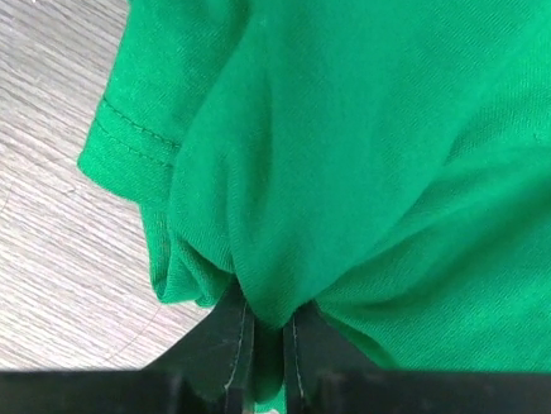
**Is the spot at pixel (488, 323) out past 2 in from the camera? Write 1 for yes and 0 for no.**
1

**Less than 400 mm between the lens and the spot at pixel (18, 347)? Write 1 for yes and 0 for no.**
1

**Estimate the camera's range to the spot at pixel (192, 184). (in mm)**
118 mm

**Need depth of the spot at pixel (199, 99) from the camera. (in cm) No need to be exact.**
12 cm

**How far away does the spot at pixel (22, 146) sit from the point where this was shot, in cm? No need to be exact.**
19 cm

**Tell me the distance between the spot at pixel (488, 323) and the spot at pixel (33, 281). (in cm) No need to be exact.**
18 cm

